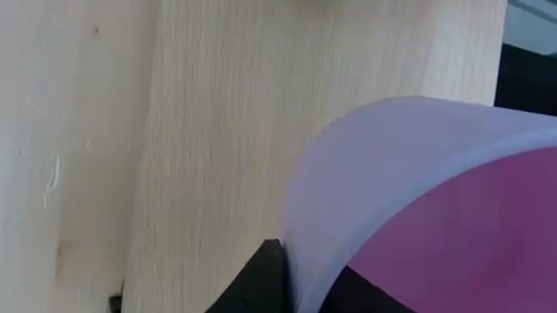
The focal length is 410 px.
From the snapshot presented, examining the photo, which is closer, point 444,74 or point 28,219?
point 28,219

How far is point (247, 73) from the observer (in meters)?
0.176

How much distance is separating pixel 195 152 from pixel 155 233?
3.7cm

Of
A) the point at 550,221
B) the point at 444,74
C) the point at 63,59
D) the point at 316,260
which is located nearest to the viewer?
the point at 316,260

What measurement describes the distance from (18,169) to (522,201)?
200 millimetres

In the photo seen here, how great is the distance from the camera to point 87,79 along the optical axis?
0.191m

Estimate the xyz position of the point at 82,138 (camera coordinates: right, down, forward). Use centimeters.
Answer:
(-9.4, -0.8, 19.0)

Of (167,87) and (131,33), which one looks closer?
(167,87)

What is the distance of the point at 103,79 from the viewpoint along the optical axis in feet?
0.638

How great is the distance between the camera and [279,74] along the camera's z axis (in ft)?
0.600

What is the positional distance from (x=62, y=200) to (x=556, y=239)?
19.5 centimetres

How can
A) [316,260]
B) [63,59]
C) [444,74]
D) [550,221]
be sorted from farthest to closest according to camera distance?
1. [444,74]
2. [63,59]
3. [550,221]
4. [316,260]

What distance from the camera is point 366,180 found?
80mm

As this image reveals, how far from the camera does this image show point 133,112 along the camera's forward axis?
0.200 m

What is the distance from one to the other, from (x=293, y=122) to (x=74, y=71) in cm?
10.6

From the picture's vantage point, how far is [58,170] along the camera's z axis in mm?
185

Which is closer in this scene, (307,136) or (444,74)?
(307,136)

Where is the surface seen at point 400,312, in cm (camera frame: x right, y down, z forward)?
(2.0, 2.5, 6.6)

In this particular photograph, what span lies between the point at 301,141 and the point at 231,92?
0.127 feet

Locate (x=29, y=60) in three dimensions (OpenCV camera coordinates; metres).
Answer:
(-0.114, -0.044, 0.181)

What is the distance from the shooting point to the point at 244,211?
176mm

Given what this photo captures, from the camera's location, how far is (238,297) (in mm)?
70

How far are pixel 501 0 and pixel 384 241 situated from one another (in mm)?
177
